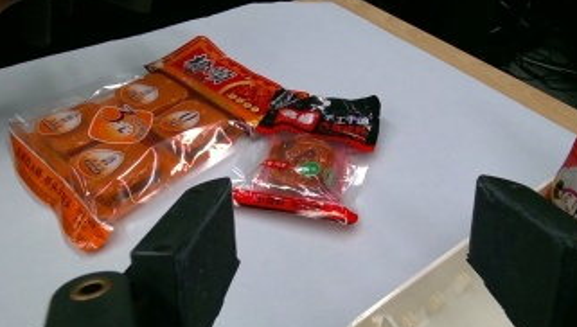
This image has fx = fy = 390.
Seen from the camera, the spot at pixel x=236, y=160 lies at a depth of 0.368m.
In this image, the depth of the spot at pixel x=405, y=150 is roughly 0.370m.
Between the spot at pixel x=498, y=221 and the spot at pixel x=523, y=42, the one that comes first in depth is the spot at pixel x=498, y=221.
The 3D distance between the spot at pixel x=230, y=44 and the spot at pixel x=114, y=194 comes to 0.287m.
